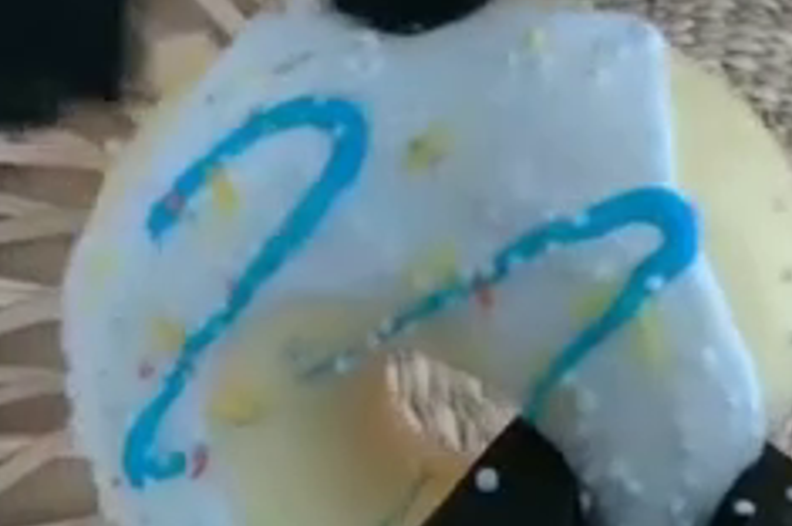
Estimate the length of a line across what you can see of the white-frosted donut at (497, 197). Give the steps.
Actual size ≈ 5.5 cm
Opposite edges: (82, 237), (761, 438)
Apparent size = √((761 − 82)² + (438 − 237)²) = 708 px
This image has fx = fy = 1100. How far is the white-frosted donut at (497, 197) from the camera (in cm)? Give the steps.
Distance from the camera = focal length × actual size / apparent size = 1100 × 5.5 / 708 = 8.5 cm
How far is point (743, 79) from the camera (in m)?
0.284
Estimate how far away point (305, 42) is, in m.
0.085
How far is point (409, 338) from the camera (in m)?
0.085
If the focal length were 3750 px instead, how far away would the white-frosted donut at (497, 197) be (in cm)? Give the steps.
Distance from the camera = focal length × actual size / apparent size = 3750 × 5.5 / 708 = 29.1 cm
